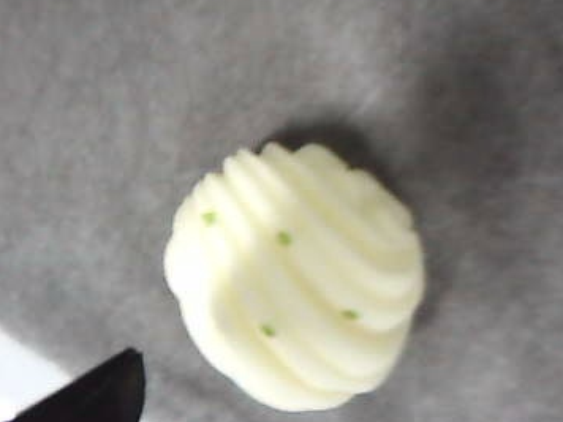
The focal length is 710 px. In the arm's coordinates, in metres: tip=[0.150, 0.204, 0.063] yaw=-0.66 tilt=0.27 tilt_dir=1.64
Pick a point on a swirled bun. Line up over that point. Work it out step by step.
Swirled bun: pixel (298, 278)
Going straight down, the gripper lands at: (383, 339)
Error right in the picture ~ -0.016 m
Error up in the picture ~ 0.012 m
Picture right, in the arm's axes = (cos(yaw), sin(yaw)) = (cos(-0.66), sin(-0.66)) = (0.790, -0.613)
Picture up, in the arm's axes = (-sin(yaw), cos(yaw)) = (0.613, 0.790)
Move = error right * picture right + error up * picture up = -0.016 * (0.790, -0.613) + 0.012 * (0.613, 0.790) = (-0.005, 0.019) m
New position = tip + move = (0.150, 0.204) + (-0.005, 0.019) = (0.145, 0.223) m
Length of the move = sqrt((-0.005)**2 + 0.019**2) = 0.01965 m
Lined up to begin with (within 0.02 m)? 0.01965 < 0.02, so yes
